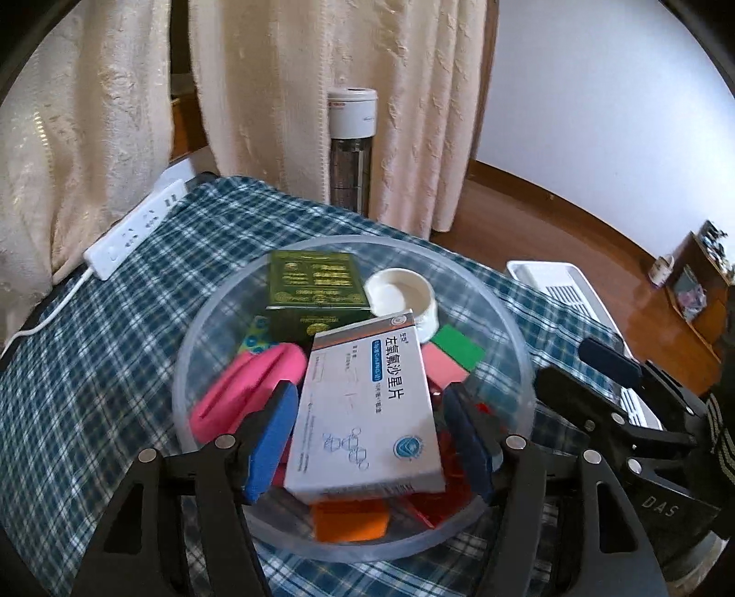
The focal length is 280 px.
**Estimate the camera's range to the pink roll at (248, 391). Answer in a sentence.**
It's 13.5 cm away.

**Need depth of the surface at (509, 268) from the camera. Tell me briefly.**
45.9 cm, roughly.

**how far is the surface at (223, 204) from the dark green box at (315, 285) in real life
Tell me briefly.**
Approximately 25.5 cm.

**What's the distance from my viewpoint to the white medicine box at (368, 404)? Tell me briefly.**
Somewhere near 11.7 cm.

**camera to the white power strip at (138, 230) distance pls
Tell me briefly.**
Somewhere near 27.4 cm.

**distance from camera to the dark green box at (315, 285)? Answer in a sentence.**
Its depth is about 18.0 cm.

